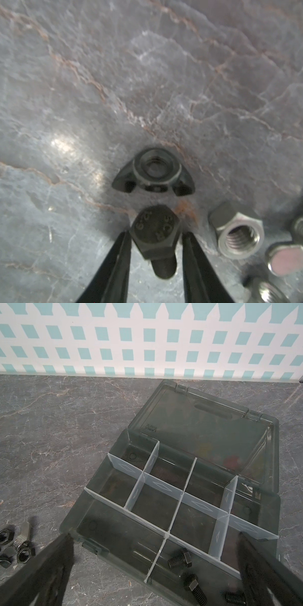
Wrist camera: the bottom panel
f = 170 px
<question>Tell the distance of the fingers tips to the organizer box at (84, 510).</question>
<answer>240 mm</answer>
